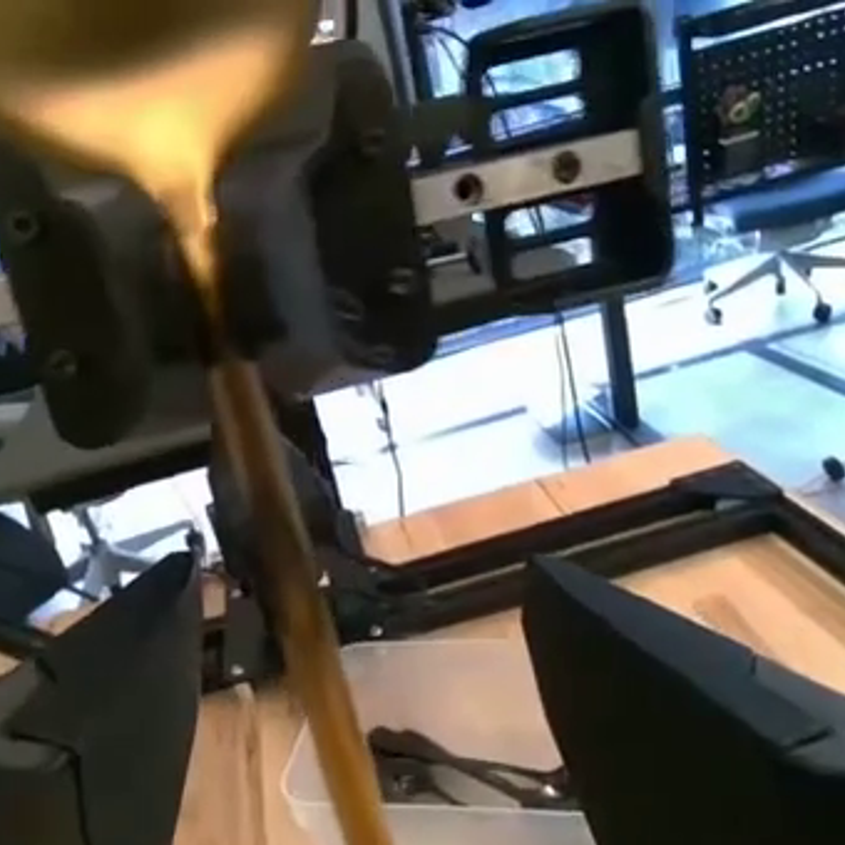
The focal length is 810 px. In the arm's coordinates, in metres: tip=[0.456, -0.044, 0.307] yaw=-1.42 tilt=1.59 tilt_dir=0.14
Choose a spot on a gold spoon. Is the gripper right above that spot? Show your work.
Gold spoon: at (125, 85)
Going straight down, the gripper lands at: (386, 583)
Gap right in the picture ≈ -0.012 m
Gap up in the picture ≈ -0.016 m (measured in the arm's xy plane; from this camera angle, the point appears above the landing spot)
Picture right, in the arm's axes = (cos(yaw), sin(yaw)) = (cos(-1.42), sin(-1.42)) = (0.150, -0.989)
Picture up, in the arm's axes = (-sin(yaw), cos(yaw)) = (0.989, 0.150)
Move = gap right · picture right + gap up · picture up = -0.012 · (0.150, -0.989) + (-0.016) · (0.989, 0.150) = (-0.018, 0.009) m
New position = tip + move = (0.456, -0.044) + (-0.018, 0.009) = (0.438, -0.035) m
Length of the move = √((-0.018)² + 0.009²) = 0.02012 m
Lined up (within 0.02 m)? 0.02012 ≥ 0.02, so no
